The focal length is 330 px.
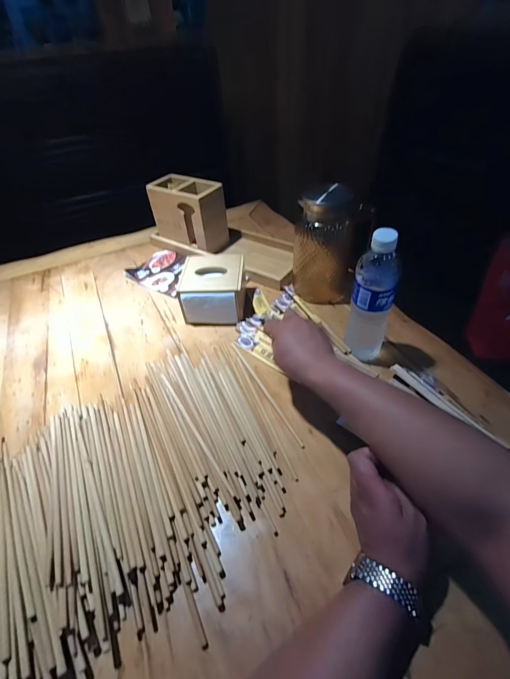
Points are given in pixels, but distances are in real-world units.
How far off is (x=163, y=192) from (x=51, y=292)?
355 mm

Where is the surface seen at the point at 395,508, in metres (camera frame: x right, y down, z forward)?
(0.138, 0.166, 0.323)

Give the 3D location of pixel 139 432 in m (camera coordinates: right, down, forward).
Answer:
(-0.166, 0.134, 0.475)

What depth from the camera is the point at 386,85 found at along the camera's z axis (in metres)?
1.34

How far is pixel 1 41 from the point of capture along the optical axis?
1078 mm

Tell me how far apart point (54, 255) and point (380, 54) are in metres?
1.41

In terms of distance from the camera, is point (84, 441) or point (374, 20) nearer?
point (84, 441)

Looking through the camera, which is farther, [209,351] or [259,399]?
[209,351]

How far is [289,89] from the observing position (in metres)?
1.32

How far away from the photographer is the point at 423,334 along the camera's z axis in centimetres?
61.4

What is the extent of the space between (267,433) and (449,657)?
28.7cm

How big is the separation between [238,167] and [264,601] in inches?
67.83

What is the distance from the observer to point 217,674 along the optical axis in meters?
0.31

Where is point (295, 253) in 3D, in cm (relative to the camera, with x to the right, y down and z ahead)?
(8.2, -17.4, 66.3)

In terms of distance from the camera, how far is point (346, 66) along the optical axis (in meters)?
1.27

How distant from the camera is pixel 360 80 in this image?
4.305ft

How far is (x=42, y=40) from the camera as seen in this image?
3.682 feet

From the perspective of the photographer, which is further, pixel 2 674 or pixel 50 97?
pixel 50 97

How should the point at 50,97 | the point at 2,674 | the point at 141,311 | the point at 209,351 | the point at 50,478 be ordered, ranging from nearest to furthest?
the point at 2,674 → the point at 50,478 → the point at 209,351 → the point at 141,311 → the point at 50,97

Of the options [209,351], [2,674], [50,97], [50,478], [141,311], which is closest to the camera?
[2,674]

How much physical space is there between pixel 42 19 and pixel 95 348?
1.24 m

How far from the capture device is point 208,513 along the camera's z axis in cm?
40.3

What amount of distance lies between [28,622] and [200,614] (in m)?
0.17
